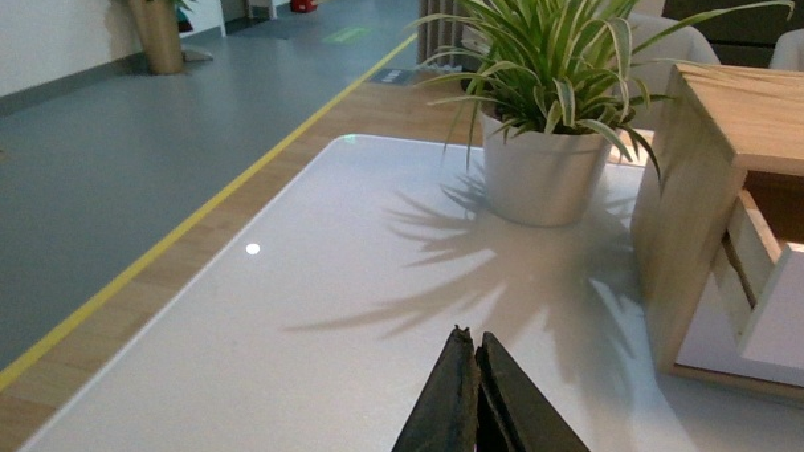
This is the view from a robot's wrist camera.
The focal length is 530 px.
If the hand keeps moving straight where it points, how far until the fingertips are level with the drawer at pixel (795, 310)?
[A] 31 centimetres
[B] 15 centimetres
[B]
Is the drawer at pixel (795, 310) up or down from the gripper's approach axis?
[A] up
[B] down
[B]
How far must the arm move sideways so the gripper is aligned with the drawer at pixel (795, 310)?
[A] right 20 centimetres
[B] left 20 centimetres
[A]
